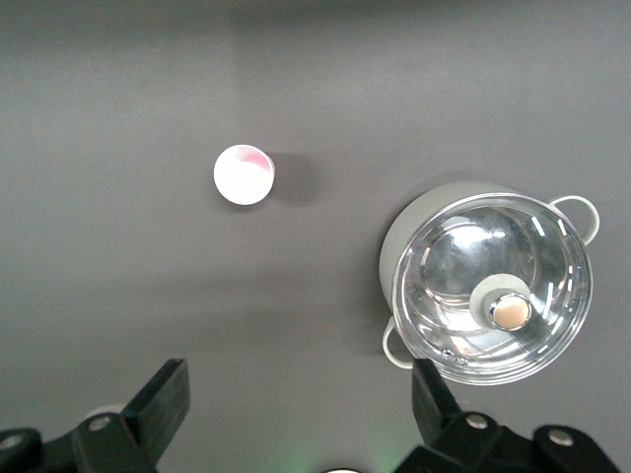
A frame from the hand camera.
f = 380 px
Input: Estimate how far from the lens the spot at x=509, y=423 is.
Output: The spot at x=509, y=423 sits about 25.4in away.
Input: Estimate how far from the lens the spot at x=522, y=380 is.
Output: The spot at x=522, y=380 sits about 24.7in away.
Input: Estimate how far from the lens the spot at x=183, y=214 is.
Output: The spot at x=183, y=214 sits about 23.1in away.
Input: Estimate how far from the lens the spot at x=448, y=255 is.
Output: The spot at x=448, y=255 sits about 21.6in away.
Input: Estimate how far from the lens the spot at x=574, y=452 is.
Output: The spot at x=574, y=452 sits about 3.5in away.
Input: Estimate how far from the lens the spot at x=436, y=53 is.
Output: The spot at x=436, y=53 sits about 20.6in away.
